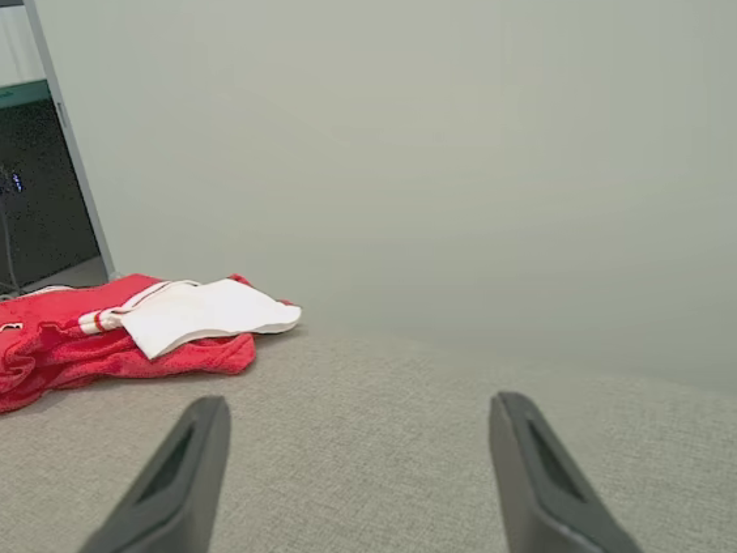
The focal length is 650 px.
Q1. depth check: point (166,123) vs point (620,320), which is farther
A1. point (166,123)

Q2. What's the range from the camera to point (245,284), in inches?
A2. 20.5 inches

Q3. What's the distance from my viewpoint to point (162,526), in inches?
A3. 3.0 inches

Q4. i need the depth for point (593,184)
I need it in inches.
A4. 24.0 inches

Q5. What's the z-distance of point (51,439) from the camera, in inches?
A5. 13.8 inches

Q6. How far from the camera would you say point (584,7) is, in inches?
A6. 22.3 inches

